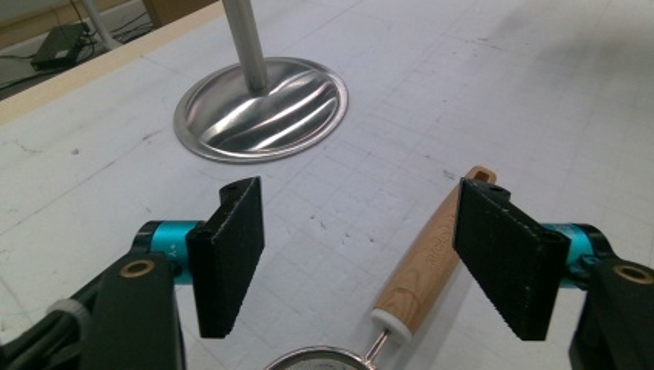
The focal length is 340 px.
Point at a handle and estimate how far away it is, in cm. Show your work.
Pixel: (417, 281)
Edge pixels: (407, 250), (447, 276)
Size in pixels = √((447 − 407)² + (276 − 250)²) = 48 px
True size ≈ 2.3 cm
Depth = focal length × true size ÷ size in pixels = 340 × 2.3 ÷ 48 = 16.3 cm
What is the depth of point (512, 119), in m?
0.261
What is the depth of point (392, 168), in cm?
23.2
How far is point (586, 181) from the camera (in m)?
0.217
